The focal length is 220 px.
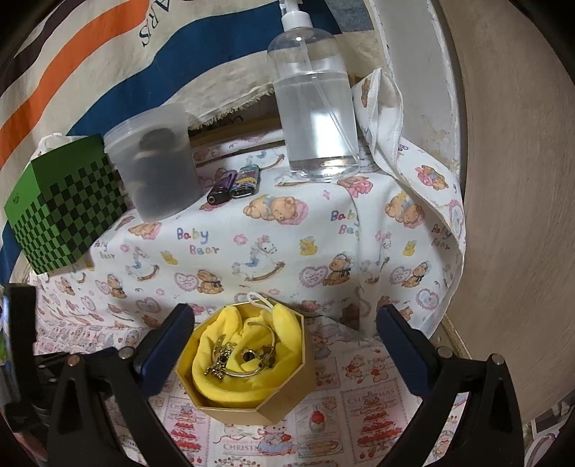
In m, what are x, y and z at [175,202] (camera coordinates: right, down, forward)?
(-0.107, -0.039, 0.193)

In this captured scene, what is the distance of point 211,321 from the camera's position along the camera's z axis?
0.212 m

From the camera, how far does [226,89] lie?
0.578ft

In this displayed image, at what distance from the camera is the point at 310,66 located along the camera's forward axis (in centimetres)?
14.9

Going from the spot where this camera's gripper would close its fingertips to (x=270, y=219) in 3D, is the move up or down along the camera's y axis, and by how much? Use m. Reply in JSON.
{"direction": "up", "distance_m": 0.055}

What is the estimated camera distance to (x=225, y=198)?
0.188 metres

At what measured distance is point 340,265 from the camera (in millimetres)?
208

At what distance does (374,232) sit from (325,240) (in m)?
0.043

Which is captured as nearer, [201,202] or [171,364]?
[171,364]

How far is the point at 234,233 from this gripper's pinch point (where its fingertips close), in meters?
0.077

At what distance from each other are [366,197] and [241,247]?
4.30 inches

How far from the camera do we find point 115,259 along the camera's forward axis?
190 millimetres

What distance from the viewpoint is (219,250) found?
7.15 inches

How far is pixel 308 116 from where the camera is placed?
0.590ft

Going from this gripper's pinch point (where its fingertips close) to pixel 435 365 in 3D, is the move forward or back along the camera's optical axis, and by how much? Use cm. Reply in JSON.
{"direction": "back", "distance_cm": 7.5}

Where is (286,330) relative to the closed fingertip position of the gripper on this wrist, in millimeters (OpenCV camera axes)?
(0, 33, 35)

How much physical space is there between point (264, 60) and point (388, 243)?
0.221m

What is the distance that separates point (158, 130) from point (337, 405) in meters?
0.287

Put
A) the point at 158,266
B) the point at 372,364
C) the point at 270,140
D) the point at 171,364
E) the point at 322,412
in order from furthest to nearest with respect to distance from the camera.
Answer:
1. the point at 270,140
2. the point at 158,266
3. the point at 372,364
4. the point at 322,412
5. the point at 171,364

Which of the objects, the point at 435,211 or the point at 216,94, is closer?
the point at 435,211

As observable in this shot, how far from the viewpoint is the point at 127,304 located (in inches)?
8.78

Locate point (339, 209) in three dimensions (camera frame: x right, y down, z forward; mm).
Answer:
(43, -27, 172)

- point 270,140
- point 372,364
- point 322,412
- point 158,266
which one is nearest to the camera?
point 322,412

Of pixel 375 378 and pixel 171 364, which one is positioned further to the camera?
pixel 375 378

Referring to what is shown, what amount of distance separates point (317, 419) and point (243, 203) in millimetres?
194

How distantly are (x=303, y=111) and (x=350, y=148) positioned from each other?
0.055m

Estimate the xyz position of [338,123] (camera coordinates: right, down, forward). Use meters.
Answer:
(0.048, -0.108, 0.175)
